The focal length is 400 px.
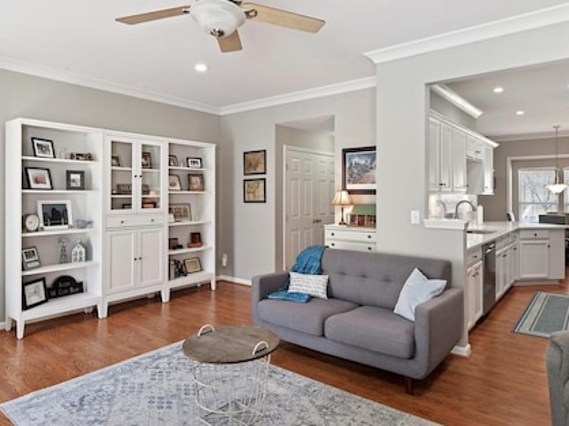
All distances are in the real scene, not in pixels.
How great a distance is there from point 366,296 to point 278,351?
919 millimetres

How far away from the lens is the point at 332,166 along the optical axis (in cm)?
693

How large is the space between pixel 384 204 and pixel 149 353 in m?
2.51

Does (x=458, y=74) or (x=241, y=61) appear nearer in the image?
(x=458, y=74)

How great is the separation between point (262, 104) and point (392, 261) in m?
3.29

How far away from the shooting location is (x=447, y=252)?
342 cm

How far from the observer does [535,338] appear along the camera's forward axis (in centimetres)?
385

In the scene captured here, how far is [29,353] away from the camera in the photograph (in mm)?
3552

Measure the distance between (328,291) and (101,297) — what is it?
2612 millimetres

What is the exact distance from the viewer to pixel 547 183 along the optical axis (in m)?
8.49

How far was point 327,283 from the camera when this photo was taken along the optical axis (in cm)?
368

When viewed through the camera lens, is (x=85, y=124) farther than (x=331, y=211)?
No

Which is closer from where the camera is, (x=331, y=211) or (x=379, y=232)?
(x=379, y=232)

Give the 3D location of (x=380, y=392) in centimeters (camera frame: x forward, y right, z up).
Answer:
(282, 68, -125)

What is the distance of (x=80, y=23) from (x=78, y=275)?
2.80 m

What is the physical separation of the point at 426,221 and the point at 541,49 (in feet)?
5.20

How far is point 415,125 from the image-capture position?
11.6 feet

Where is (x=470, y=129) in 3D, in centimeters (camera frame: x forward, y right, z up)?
(550, 263, 118)

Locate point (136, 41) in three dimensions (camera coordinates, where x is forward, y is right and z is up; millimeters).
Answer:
(3499, -1315, 1538)

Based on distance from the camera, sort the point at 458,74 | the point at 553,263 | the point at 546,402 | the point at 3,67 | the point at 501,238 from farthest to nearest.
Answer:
the point at 553,263 > the point at 501,238 > the point at 3,67 > the point at 458,74 > the point at 546,402

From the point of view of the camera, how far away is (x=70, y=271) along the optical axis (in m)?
4.59

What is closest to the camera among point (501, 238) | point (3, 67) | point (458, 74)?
point (458, 74)

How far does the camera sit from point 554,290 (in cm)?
566
